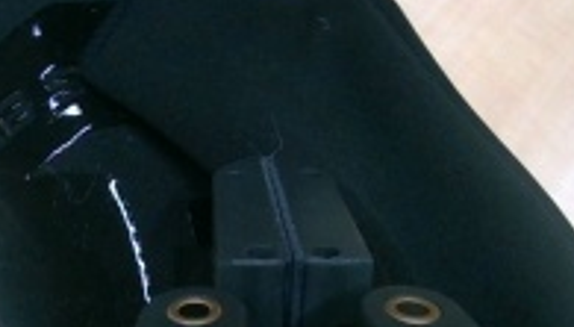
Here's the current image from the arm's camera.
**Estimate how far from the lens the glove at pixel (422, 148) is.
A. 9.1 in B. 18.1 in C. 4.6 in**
C. 4.6 in

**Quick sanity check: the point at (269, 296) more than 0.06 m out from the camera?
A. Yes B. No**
A. Yes

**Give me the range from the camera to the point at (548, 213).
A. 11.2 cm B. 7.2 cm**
A. 11.2 cm

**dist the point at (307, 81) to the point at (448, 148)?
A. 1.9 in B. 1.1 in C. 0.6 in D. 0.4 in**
B. 1.1 in

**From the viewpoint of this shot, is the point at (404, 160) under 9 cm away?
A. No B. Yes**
A. No

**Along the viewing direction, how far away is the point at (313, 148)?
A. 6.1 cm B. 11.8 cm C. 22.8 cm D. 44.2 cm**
B. 11.8 cm

